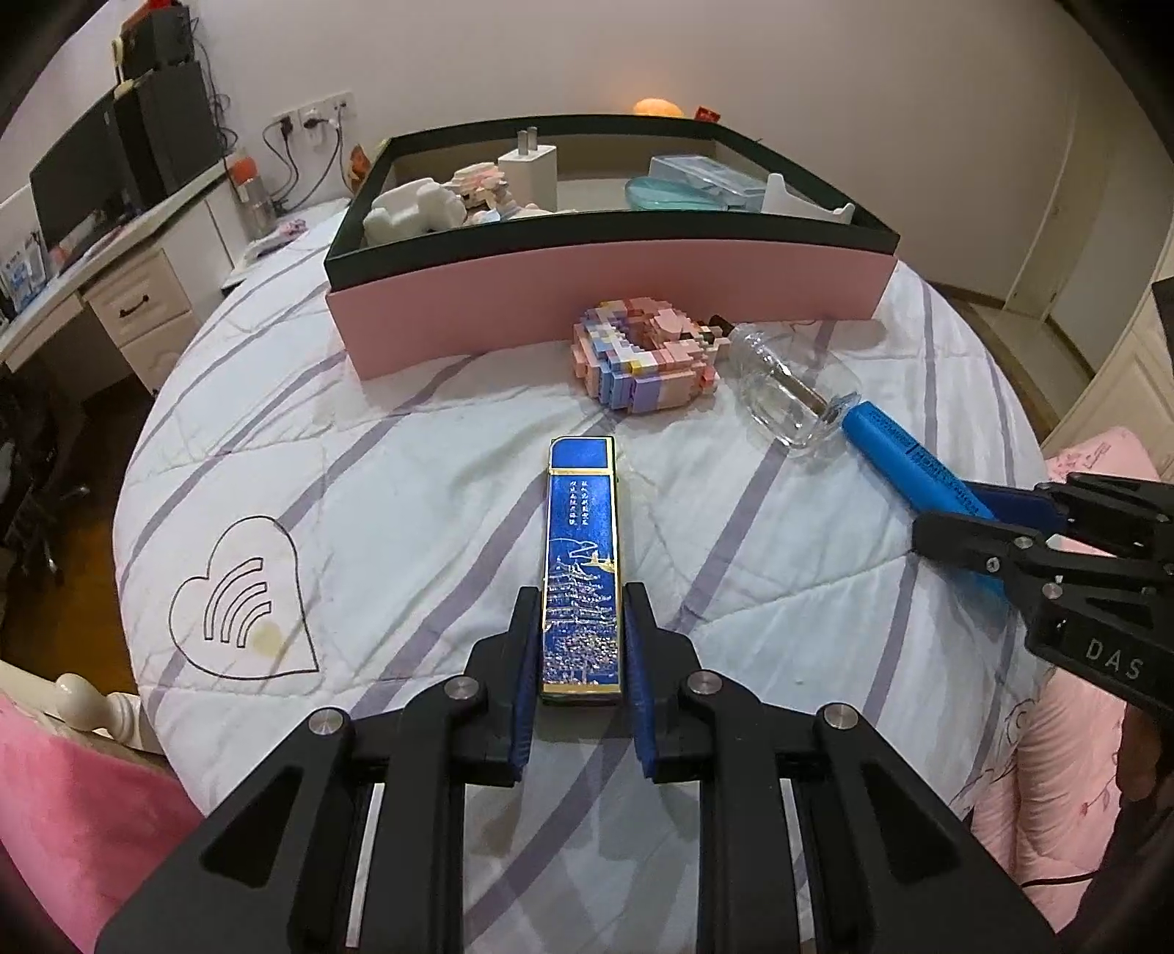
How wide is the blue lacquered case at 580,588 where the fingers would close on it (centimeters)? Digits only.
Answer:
1.8
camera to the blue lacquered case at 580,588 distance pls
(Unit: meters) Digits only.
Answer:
0.109
